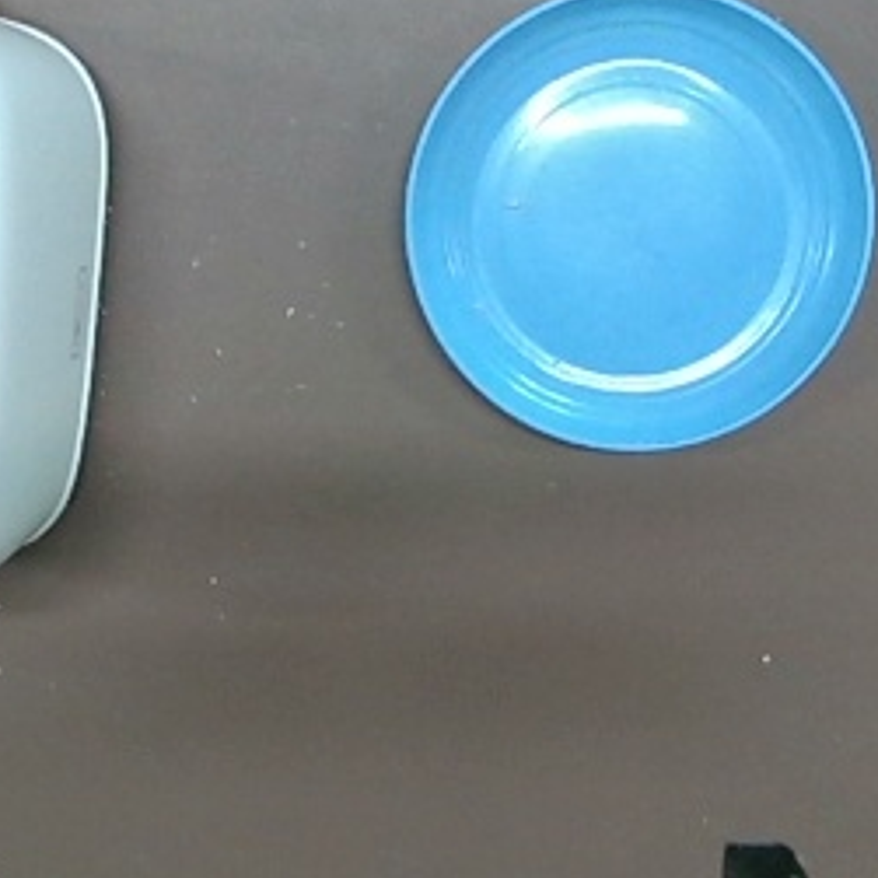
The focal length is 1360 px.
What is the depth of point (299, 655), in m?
0.624
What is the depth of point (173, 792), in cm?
63.2
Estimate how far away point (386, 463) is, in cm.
61.2
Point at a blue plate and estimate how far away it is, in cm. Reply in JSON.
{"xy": [638, 222], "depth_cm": 59.0}
